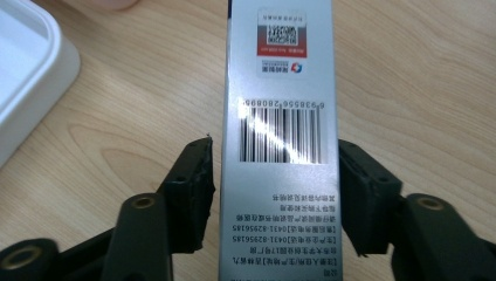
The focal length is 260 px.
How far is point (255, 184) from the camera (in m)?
0.075
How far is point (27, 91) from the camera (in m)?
0.140
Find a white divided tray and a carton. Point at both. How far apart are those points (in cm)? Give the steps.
White divided tray: at (29, 75), depth ~ 14.1 cm
Carton: at (281, 75), depth ~ 8.3 cm
Difference in the image plane ~ 13.3 cm
Depth difference = 14.1 - 8.3 = 5.8 cm
Straight-line distance = sqrt(difference in the image plane**2 + depth difference**2) = sqrt(13.3**2 + 5.8**2) = 14.5 cm
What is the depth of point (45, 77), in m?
0.145
